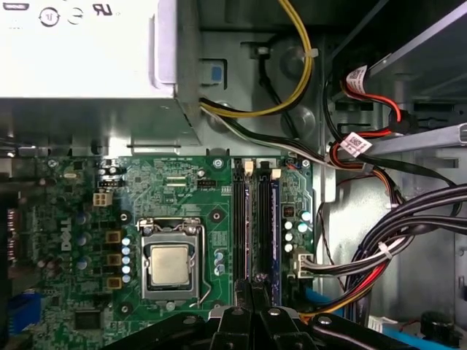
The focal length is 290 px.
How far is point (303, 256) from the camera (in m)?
0.218
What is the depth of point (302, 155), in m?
0.233
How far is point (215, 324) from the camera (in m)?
0.101
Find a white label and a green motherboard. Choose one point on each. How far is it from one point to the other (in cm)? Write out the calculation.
White label: pixel (354, 79), depth: about 18.4 cm
Green motherboard: pixel (132, 237), depth: about 23.2 cm
Offset in the image plane: about 19.3 cm
Depth offset = 23.2 - 18.4 = 4.8 cm
Distance = sqrt(offset in the image plane^2 + depth offset^2) = sqrt(19.3^2 + 4.8^2) = 19.9 cm
